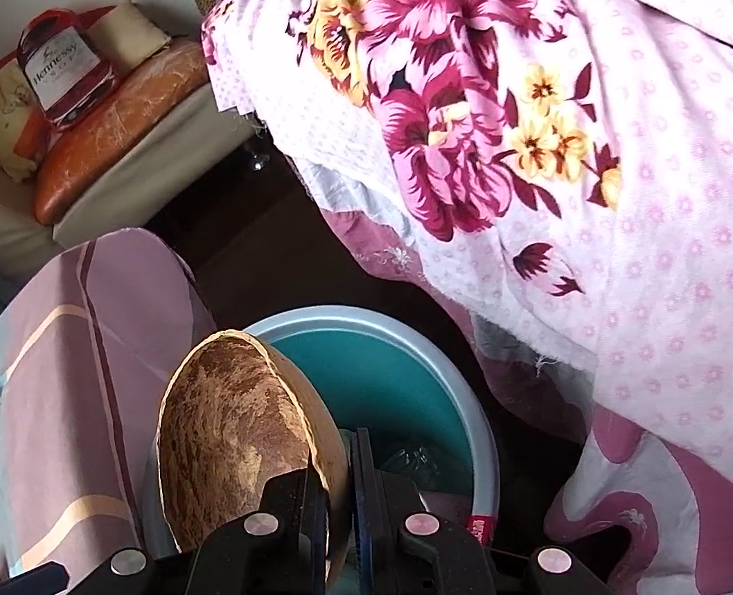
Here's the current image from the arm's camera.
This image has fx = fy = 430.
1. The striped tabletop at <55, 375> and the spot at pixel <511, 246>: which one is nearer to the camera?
the spot at pixel <511, 246>
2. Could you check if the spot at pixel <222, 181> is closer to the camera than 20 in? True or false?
false
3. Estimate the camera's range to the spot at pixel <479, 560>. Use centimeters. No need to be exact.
6 cm
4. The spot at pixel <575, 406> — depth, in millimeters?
320 mm
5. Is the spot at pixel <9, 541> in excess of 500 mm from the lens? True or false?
false
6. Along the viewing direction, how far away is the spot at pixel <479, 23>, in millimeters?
180 mm
